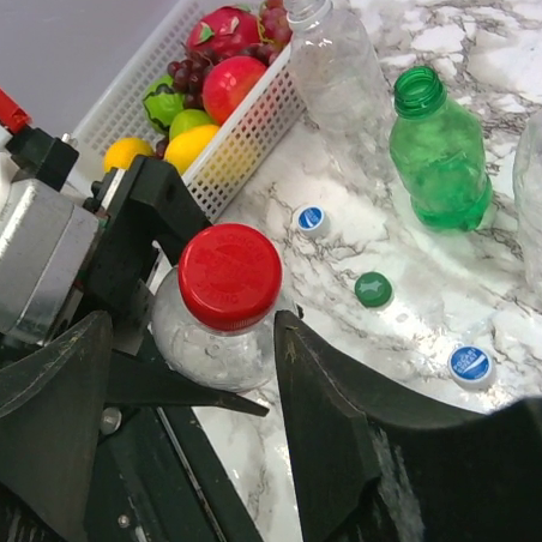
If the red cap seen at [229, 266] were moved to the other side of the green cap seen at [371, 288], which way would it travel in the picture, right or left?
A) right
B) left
A) right
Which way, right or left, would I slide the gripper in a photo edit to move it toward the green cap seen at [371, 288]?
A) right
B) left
A) right
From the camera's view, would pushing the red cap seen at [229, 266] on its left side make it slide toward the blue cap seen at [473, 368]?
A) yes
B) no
A) yes
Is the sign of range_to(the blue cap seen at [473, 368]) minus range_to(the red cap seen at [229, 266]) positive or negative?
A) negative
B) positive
B) positive
